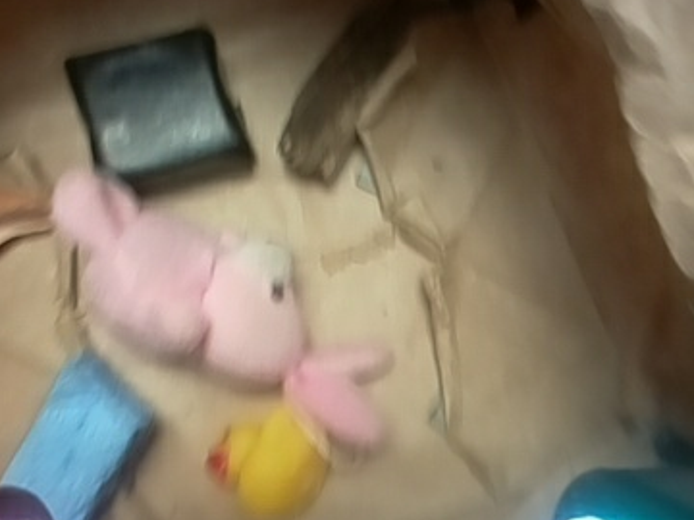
> How wide does the yellow duck measure?
3.3 cm
> Between the pink plush bunny @ <184, 289> and the blue sponge @ <95, 428>, how far is it?
4.6 cm
